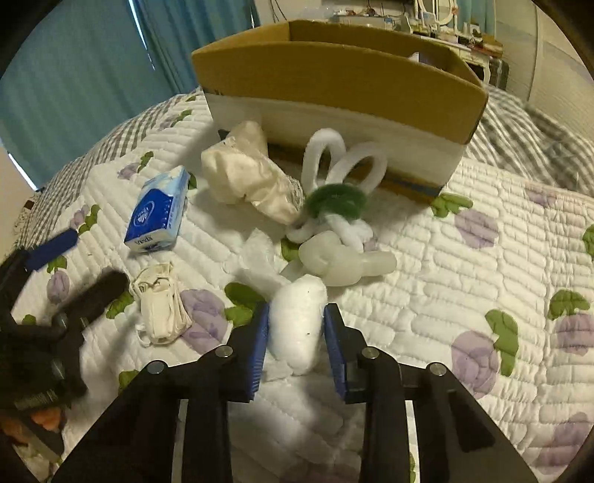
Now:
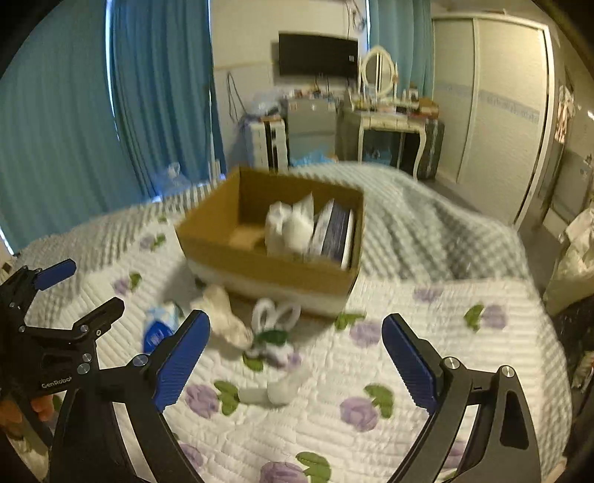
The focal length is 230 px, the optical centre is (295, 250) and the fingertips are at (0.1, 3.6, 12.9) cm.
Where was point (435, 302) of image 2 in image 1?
[550, 209]
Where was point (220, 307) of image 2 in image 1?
[248, 147]
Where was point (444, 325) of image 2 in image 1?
[563, 242]
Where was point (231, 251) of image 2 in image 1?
[275, 49]
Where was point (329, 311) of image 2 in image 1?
[430, 177]
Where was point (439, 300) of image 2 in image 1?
[554, 208]
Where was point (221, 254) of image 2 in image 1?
[259, 61]
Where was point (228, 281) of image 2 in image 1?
[267, 117]
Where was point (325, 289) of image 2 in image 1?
[431, 125]
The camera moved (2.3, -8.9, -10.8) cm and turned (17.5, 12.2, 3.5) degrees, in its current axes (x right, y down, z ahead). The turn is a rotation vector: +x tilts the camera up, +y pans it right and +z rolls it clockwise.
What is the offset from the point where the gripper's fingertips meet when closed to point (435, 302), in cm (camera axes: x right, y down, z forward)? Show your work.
Same point in image 1: (550, 209)
Lens distortion: too large to triangulate
Estimated depth ~ 28.7 cm
Right of the camera ~ 20.6 cm
Down from the camera ~ 7.8 cm
From the fingertips = (right, down, depth) - fingertips = (20.6, 7.8, 28.7) - (0.1, 3.6, 12.9) = (20.5, 4.2, 15.8) cm
Between the fingers? no
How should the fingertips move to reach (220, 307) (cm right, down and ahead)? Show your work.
Same point in image 1: (248, 147)
Lens distortion: too large to triangulate
Estimated depth ~ 25.3 cm
Right of the camera ~ -8.8 cm
Down from the camera ~ 6.7 cm
From the fingertips = (right, down, depth) - fingertips = (-8.8, 6.7, 25.3) - (0.1, 3.6, 12.9) = (-8.9, 3.1, 12.4) cm
Between the fingers? no
